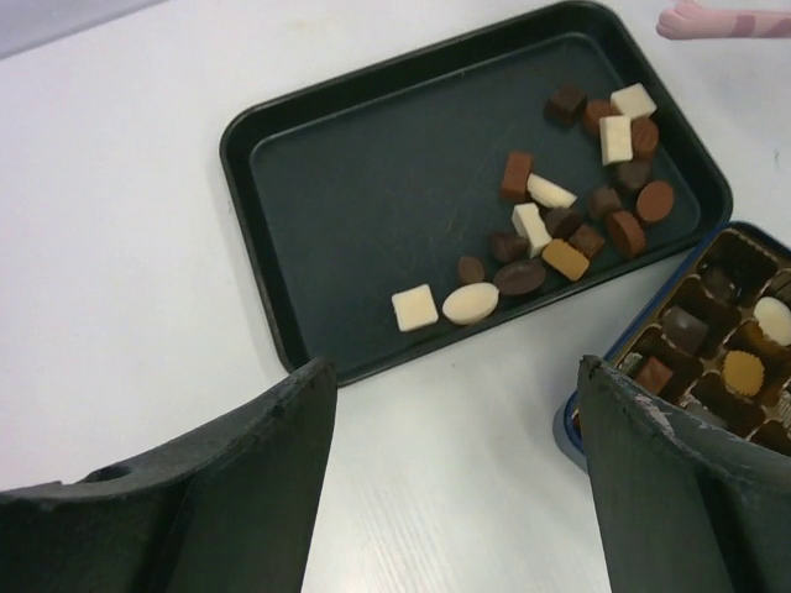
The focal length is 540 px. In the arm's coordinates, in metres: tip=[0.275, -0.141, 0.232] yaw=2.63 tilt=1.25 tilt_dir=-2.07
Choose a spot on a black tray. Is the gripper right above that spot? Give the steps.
Black tray: pixel (365, 159)
Spot straight below the gripper: (478, 444)
Gap right in the picture ~ -0.088 m
Gap up in the picture ~ 0.224 m
Picture right, in the arm's axes = (cos(yaw), sin(yaw)) = (cos(2.63), sin(2.63)) = (-0.872, 0.490)
Picture up, in the arm's axes = (-sin(yaw), cos(yaw)) = (-0.490, -0.872)
Move = gap right * picture right + gap up * picture up = -0.088 * (-0.872, 0.490) + 0.224 * (-0.490, -0.872) = (-0.033, -0.238) m
Target = tip + move = (0.275, -0.141) + (-0.033, -0.238) = (0.242, -0.379) m
Length of the move = sqrt((-0.033)**2 + (-0.238)**2) = 0.240 m
Lined up (within 0.02 m)? 0.240 >= 0.02, so no
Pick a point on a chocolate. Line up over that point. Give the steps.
Chocolate: pixel (623, 227)
Spot straight below the gripper: (478, 444)
Gap right in the picture ~ 0.106 m
Gap up in the picture ~ 0.144 m
Picture right, in the arm's axes = (cos(yaw), sin(yaw)) = (cos(2.63), sin(2.63)) = (-0.872, 0.490)
Picture up, in the arm's axes = (-sin(yaw), cos(yaw)) = (-0.490, -0.872)
Move = gap right * picture right + gap up * picture up = 0.106 * (-0.872, 0.490) + 0.144 * (-0.490, -0.872) = (-0.163, -0.074) m
Target = tip + move = (0.275, -0.141) + (-0.163, -0.074) = (0.112, -0.215) m
Length of the move = sqrt((-0.163)**2 + (-0.074)**2) = 0.179 m
Lined up to begin with (within 0.02 m)? 0.179 >= 0.02, so no
